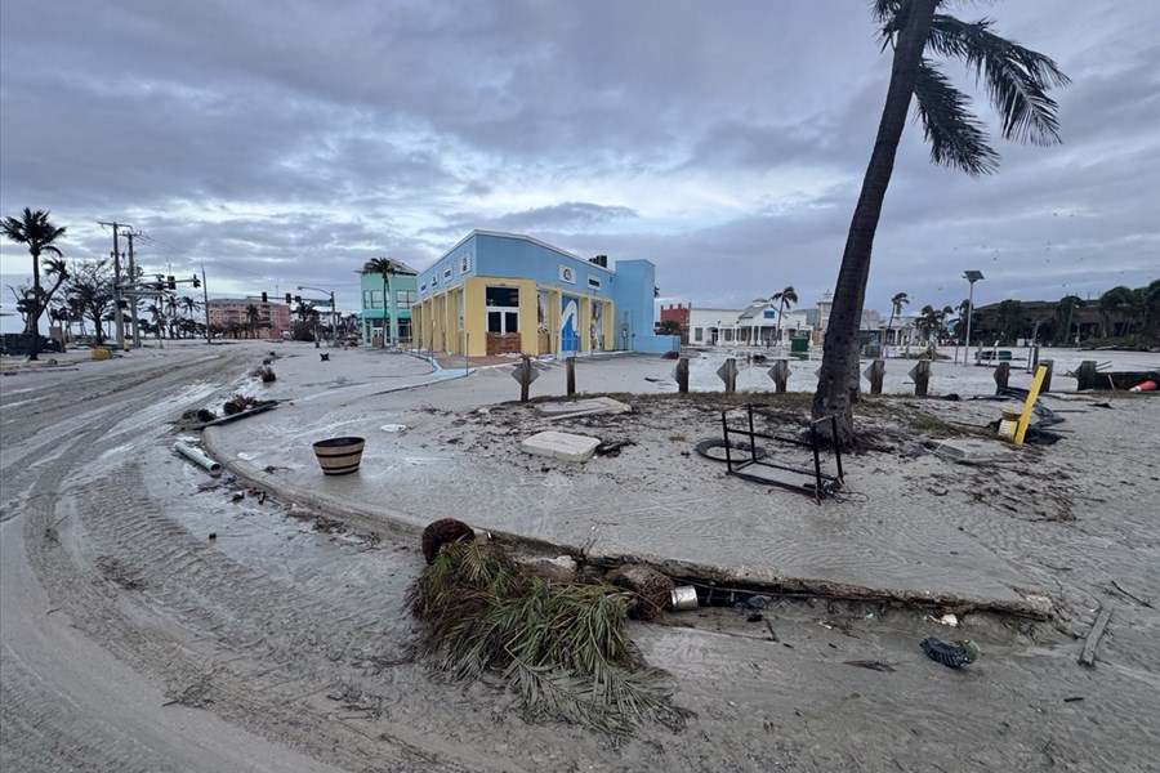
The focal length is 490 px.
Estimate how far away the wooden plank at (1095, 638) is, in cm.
284.7
